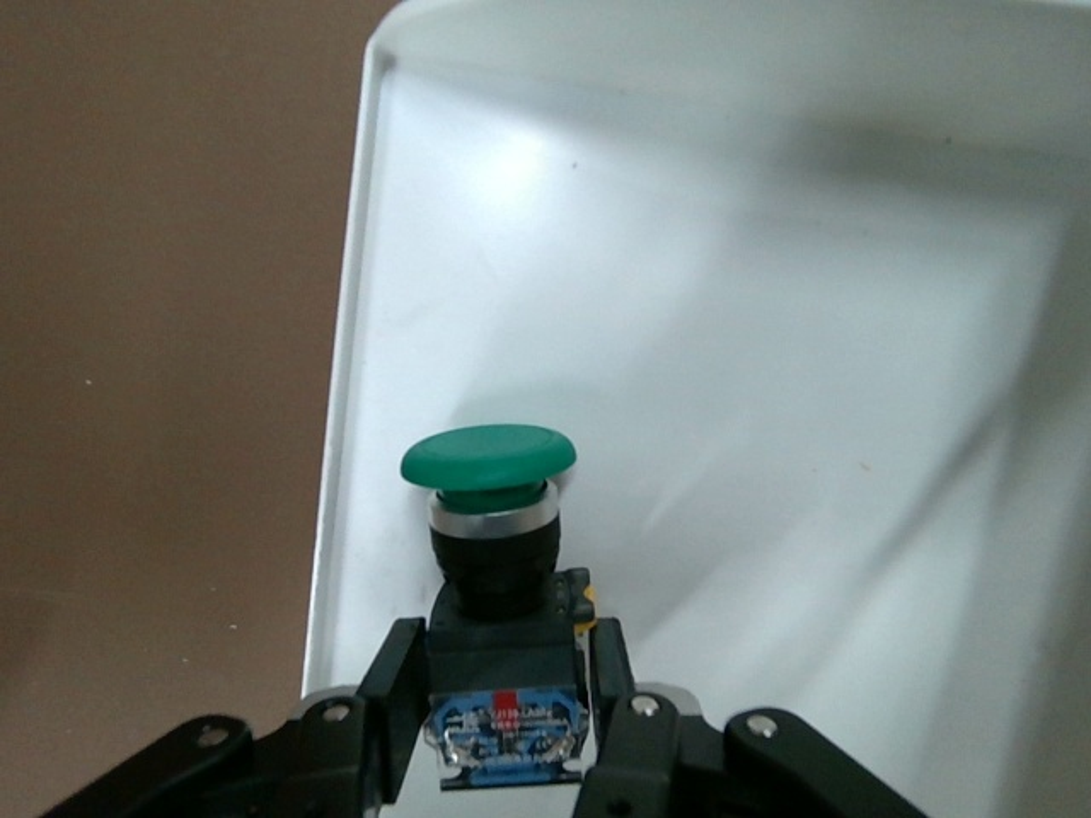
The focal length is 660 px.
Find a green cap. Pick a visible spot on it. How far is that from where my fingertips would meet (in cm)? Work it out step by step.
Where the fingertips would meet: pixel (506, 651), depth ≈ 16.4 cm
Green cap: pixel (495, 467), depth ≈ 14.3 cm
Ahead = object depth − fingertip depth = 14.3 − 16.4 = -2.1 cm
Right of the fingertips ≈ -0.1 cm
Down from the fingertips ≈ -4.8 cm
Distance = √(ahead² + right² + down²) = √((-2.1)² + (-0.1)² + (-4.8)²) = 5.2 cm
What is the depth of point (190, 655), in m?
0.268
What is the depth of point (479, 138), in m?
0.188
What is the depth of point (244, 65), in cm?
23.3
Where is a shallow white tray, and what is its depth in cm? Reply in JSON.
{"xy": [759, 246], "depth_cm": 19.3}
